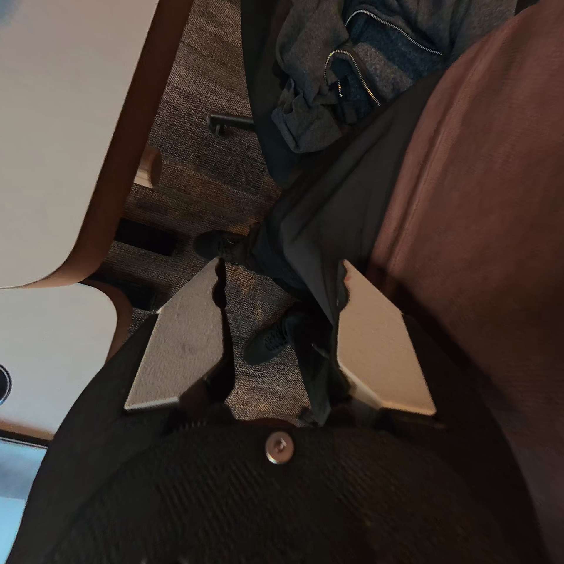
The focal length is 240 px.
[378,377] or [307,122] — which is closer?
[378,377]

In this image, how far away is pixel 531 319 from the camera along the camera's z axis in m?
0.078

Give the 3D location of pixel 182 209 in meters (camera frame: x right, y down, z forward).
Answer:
(-0.338, -0.246, 0.804)

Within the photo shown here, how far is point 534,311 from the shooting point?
78 millimetres

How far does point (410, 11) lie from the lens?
0.315 meters

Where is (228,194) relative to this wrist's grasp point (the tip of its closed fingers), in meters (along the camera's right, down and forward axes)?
(-0.190, -0.296, 0.693)

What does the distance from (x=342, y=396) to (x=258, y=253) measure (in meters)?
0.511

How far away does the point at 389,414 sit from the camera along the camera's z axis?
0.060 metres

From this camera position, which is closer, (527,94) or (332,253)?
(527,94)

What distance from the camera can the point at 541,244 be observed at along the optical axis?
0.270 ft

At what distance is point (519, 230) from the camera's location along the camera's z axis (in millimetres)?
89

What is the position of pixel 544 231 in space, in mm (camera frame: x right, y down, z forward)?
(92, -18, 83)

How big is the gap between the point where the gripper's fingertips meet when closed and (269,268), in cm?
41.9

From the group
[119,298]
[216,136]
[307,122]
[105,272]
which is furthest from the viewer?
[216,136]

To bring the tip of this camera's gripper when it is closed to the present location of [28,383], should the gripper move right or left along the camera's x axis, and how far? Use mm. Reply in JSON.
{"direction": "left", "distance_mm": 162}

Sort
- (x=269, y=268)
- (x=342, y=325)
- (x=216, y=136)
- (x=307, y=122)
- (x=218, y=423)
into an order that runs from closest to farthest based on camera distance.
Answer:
1. (x=218, y=423)
2. (x=342, y=325)
3. (x=307, y=122)
4. (x=269, y=268)
5. (x=216, y=136)

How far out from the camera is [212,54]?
814 mm

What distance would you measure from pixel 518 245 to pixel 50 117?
0.596ft

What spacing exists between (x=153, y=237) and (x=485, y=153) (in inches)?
32.43

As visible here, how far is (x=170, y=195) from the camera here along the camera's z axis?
0.792 metres

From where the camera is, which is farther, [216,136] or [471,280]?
[216,136]

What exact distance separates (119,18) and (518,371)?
0.197m

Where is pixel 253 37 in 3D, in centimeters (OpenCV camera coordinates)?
(-5.2, -44.4, 43.0)

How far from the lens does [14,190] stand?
8.6cm

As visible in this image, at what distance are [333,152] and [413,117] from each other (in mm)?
85

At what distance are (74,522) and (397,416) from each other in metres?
0.068

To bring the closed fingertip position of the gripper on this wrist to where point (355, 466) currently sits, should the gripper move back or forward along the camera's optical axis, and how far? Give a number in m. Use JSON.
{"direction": "back", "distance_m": 0.105}
